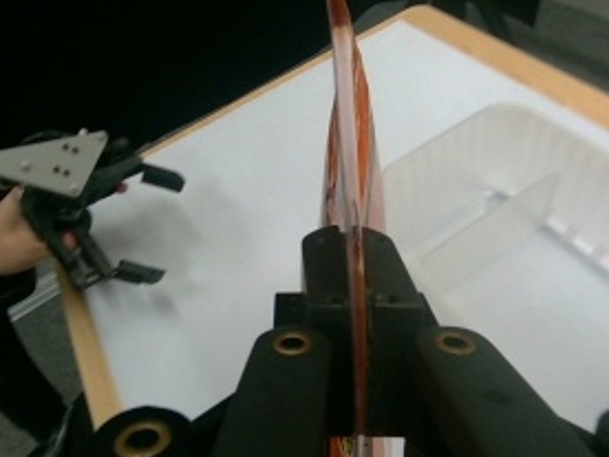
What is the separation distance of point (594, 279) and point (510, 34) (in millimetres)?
1364

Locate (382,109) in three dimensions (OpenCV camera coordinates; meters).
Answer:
(0.088, -0.134, 0.542)

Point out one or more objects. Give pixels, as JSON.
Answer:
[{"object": "bag", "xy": [347, 140]}, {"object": "clear plastic tray", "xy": [563, 272]}]

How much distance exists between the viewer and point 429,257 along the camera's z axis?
13.41 inches

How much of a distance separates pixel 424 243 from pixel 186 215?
0.813ft

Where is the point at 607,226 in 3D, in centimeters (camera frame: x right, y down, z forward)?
(22.5, -0.2, 35.5)

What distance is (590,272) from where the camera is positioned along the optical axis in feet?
1.215

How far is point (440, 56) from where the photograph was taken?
58.0 cm

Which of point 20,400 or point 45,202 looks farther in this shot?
point 20,400

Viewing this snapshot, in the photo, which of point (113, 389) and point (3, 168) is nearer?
point (3, 168)

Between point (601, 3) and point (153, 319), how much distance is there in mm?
1830

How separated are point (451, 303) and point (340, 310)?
321mm

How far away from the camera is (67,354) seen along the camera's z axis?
1.232m

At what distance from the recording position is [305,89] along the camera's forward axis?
0.596 metres

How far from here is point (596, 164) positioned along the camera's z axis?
332mm

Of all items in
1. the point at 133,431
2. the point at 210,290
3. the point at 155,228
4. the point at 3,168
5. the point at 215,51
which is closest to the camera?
the point at 133,431

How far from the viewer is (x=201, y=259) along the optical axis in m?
0.467

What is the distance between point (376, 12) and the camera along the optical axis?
1727 mm
